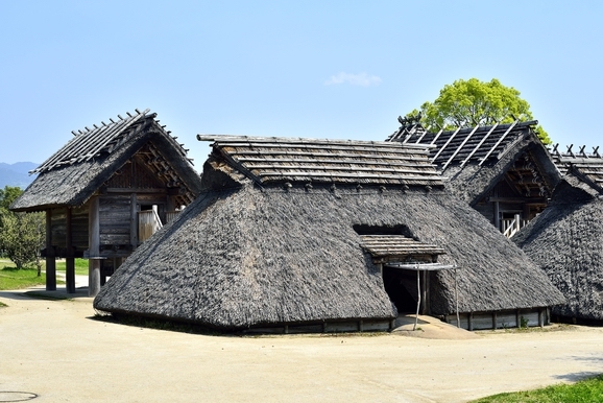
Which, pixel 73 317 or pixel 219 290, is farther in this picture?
pixel 73 317

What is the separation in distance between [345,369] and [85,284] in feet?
89.1

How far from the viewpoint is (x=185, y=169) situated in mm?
33155

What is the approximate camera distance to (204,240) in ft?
75.0

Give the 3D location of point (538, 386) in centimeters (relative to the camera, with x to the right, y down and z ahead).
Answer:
(365, 285, 1389)

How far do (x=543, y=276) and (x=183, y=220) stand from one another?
1066 cm

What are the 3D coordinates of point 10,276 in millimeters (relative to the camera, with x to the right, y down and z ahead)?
(-14095, 3618, 43947)

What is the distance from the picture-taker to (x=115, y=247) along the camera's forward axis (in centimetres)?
3300

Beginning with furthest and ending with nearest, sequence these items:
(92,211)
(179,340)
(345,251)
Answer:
(92,211) → (345,251) → (179,340)

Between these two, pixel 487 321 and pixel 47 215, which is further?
pixel 47 215

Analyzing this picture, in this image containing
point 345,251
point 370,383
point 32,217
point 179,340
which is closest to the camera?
point 370,383

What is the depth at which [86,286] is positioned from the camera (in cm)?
3897

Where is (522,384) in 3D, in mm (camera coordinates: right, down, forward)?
(3470, 2880, 14191)

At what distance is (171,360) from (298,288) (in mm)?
5560

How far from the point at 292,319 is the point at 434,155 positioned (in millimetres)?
17156

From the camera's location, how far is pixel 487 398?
506 inches

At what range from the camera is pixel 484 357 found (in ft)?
58.3

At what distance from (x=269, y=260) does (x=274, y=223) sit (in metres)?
1.60

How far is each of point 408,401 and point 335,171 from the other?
13.8 metres

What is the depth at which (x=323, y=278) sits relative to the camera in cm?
2207

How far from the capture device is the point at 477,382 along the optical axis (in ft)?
47.5

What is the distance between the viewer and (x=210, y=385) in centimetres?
1389
